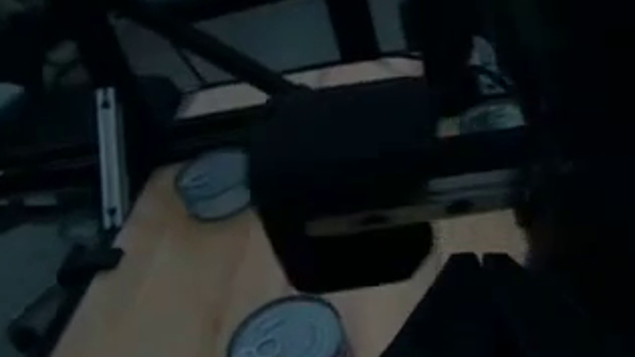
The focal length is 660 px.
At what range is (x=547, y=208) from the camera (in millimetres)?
127

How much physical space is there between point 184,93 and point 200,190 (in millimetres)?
284

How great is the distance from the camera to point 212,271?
61.7 centimetres

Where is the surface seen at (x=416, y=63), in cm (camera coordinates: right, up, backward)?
(12.6, 14.5, -81.3)

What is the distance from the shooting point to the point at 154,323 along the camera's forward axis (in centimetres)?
58.1

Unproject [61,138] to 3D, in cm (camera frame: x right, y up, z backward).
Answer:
(-31.5, 5.1, -87.2)

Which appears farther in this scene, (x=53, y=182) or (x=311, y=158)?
(x=53, y=182)

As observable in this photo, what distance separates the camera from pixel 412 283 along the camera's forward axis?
0.53 m

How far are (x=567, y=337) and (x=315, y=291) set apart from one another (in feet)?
0.34

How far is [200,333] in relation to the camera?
1.819 ft

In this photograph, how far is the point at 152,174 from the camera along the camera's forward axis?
79.8 centimetres

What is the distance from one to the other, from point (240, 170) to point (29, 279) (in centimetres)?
171.0

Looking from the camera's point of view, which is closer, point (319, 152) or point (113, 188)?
point (319, 152)

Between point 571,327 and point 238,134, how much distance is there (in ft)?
2.40

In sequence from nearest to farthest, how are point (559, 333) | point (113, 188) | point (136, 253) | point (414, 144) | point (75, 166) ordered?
point (559, 333), point (414, 144), point (136, 253), point (113, 188), point (75, 166)

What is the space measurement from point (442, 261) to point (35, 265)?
1957mm

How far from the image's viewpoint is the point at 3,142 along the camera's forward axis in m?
0.91

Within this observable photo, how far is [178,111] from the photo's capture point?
2.932 feet

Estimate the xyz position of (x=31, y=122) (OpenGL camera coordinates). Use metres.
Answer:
(-0.407, 0.082, -1.010)

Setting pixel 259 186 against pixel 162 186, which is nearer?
pixel 259 186

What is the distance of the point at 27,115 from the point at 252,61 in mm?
598

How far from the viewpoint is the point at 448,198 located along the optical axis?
13.6 centimetres

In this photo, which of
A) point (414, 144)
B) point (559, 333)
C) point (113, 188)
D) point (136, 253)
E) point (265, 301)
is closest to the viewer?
point (559, 333)
